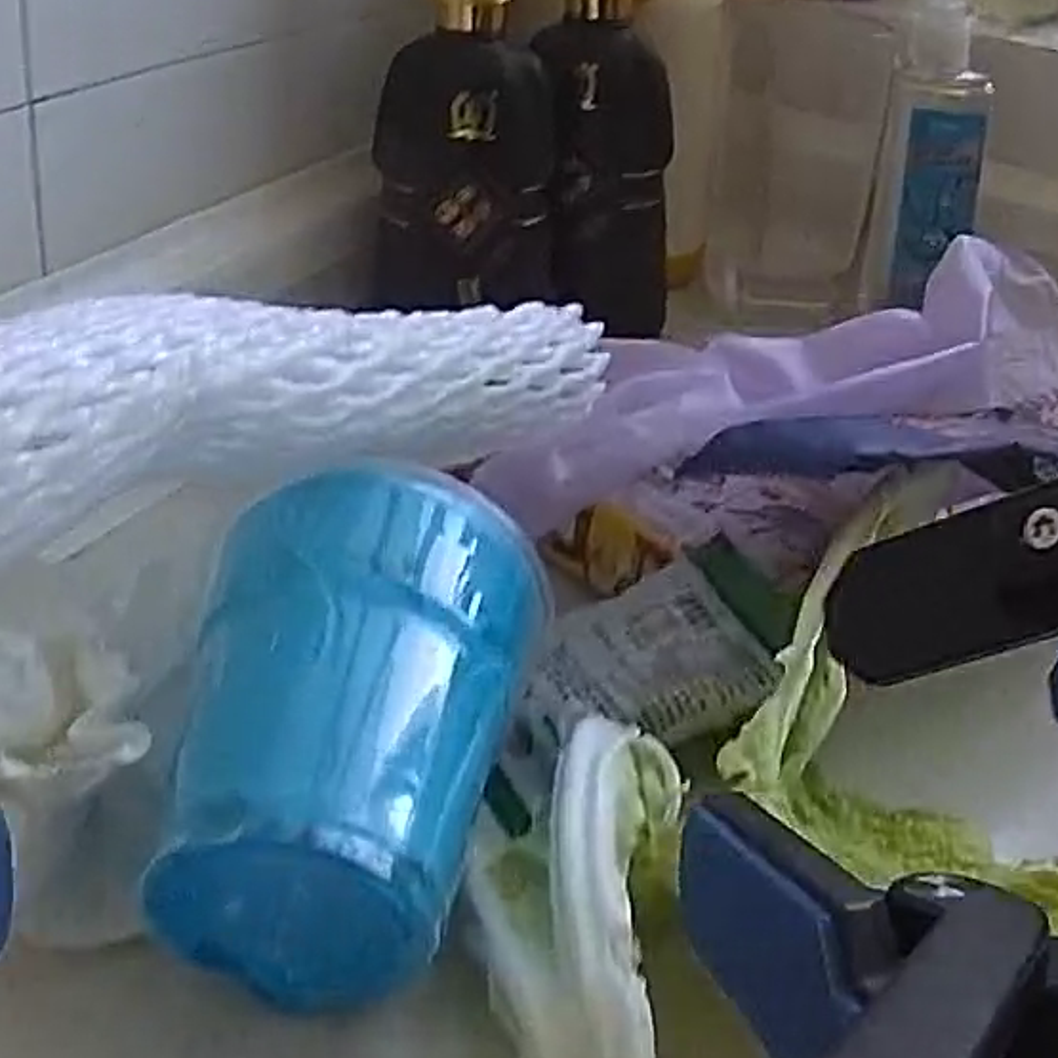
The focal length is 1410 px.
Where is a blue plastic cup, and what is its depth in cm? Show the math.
Position in the image: (370, 609)
Opposite edges: (252, 990), (419, 471)
Apparent span = √((419 − 252)² + (990 − 471)²) = 545 px
Actual span ≈ 9.3 cm
Distance = focal length × actual span ÷ apparent span = 1410 × 9.3 ÷ 545 = 24.1 cm
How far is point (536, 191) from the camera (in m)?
0.44
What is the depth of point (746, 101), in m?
0.52
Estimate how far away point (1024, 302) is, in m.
0.35
